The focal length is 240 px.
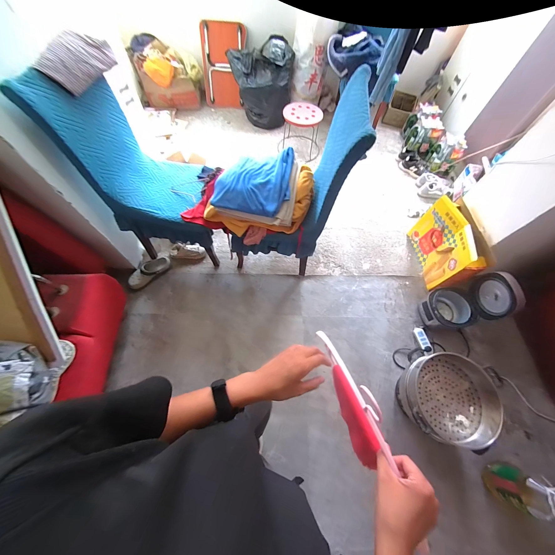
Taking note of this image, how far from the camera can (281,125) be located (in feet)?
7.194

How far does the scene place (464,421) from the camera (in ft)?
3.558

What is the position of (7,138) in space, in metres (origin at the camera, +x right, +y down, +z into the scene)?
(-0.840, -0.432, 0.743)

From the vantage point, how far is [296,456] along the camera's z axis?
1.168 metres

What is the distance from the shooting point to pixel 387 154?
210.6 centimetres

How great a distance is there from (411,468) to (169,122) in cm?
262.1

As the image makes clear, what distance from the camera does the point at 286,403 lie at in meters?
1.247

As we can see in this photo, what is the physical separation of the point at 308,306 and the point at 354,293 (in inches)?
12.37

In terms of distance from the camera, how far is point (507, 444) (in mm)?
1212

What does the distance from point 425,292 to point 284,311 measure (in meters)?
0.942

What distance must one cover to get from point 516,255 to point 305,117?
1626 mm

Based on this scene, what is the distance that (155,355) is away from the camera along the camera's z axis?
52.20 inches

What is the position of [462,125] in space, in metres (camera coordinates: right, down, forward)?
(1.463, -1.208, 1.891)

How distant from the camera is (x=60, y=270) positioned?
1171 mm

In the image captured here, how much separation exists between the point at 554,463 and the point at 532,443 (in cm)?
18.5

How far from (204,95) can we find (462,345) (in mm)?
2829

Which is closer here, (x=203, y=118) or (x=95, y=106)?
(x=95, y=106)

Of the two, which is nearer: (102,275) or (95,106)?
(95,106)

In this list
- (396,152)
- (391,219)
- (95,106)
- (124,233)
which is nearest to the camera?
(95,106)

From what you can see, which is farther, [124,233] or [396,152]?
[396,152]

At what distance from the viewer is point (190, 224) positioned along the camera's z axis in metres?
1.205

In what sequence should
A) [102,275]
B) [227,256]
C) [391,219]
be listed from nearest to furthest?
[102,275] → [227,256] → [391,219]

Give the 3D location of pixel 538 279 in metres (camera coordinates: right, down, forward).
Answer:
(1.407, 0.013, 1.286)
